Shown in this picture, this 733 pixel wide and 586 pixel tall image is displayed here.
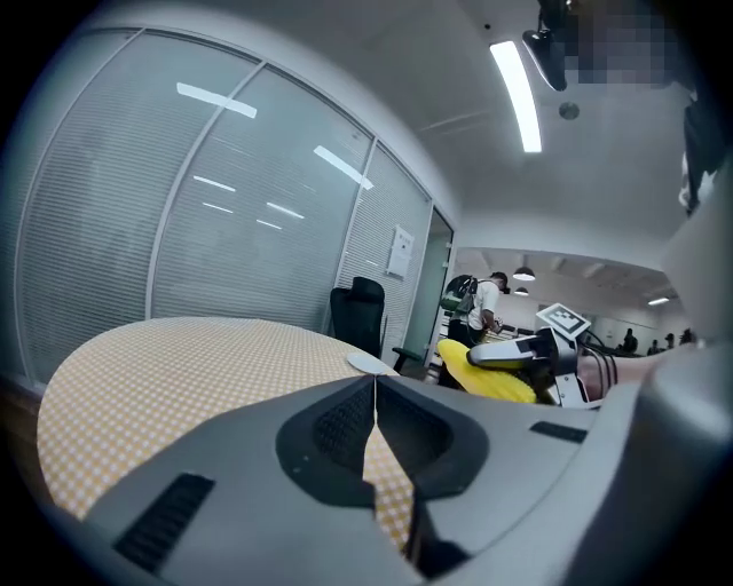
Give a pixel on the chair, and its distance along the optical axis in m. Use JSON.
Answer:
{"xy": [361, 309], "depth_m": 1.278}

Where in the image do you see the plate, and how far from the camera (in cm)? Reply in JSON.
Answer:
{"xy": [369, 364], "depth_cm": 62.4}

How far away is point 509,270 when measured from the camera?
283.9cm

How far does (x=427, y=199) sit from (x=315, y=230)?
159.5 centimetres

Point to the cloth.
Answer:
(172, 366)

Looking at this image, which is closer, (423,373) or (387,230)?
(387,230)

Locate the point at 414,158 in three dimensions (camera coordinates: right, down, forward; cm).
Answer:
(51.3, -152.8, 167.1)

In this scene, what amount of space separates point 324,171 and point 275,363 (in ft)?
3.95

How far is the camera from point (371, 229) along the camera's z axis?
142.6 cm

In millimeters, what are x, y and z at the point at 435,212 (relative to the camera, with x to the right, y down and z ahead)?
(943, -1126, 2248)

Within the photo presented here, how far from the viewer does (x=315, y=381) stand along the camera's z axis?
44.8 centimetres

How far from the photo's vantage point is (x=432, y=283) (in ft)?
8.76

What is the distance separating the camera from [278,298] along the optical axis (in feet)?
3.27

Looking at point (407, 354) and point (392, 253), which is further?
point (392, 253)

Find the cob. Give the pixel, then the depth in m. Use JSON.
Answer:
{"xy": [488, 372], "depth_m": 0.170}

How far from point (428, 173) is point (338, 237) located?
5.397 ft

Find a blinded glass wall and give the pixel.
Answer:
(172, 206)

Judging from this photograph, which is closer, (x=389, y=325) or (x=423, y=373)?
(x=389, y=325)

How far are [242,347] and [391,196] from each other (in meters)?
1.64

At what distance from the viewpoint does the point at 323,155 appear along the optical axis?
3.308 ft

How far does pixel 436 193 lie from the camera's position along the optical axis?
2.09 meters

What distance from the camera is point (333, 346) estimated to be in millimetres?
774
